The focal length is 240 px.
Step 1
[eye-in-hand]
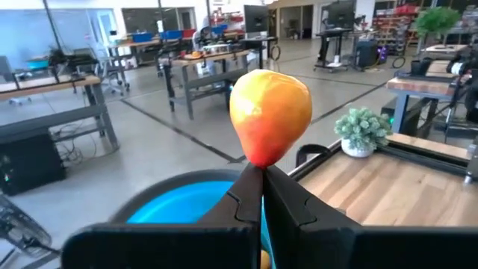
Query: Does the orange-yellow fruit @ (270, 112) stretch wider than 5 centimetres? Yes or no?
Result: No
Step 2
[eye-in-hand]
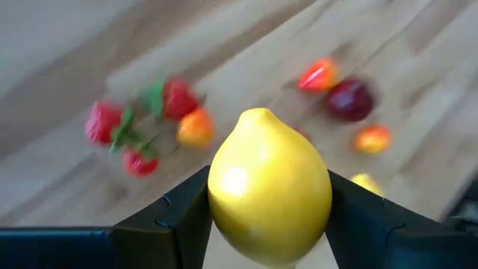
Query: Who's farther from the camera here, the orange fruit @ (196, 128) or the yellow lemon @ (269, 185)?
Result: The orange fruit
